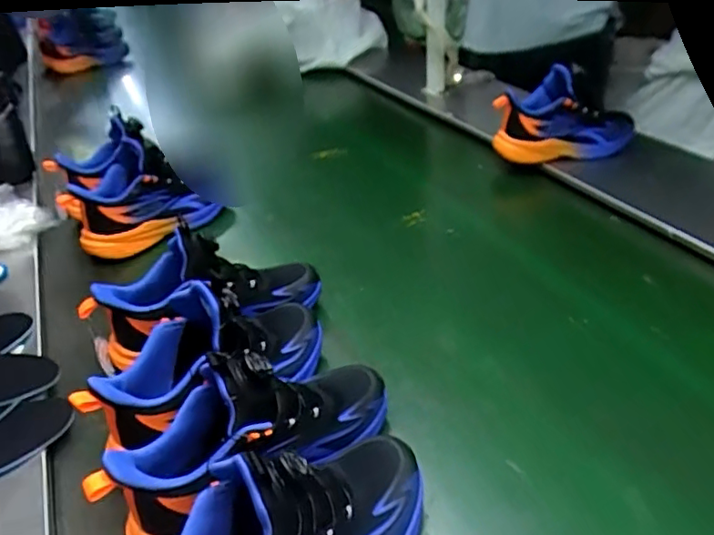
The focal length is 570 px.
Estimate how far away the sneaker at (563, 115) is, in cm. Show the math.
Edge pixels: (494, 135), (634, 135)
True span across the line of sight ≈ 24.5 cm
Span in pixels = 634 - 494 = 140 px
Depth = focal length · true span / span in pixels = 570 · 24.5 / 140 = 99.8 cm
